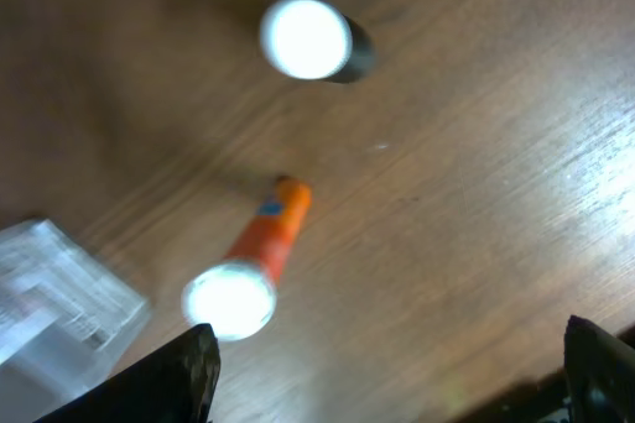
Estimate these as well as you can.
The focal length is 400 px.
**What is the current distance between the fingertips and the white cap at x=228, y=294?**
90 millimetres

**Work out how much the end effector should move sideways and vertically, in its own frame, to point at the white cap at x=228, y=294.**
left 60 millimetres / down 32 millimetres

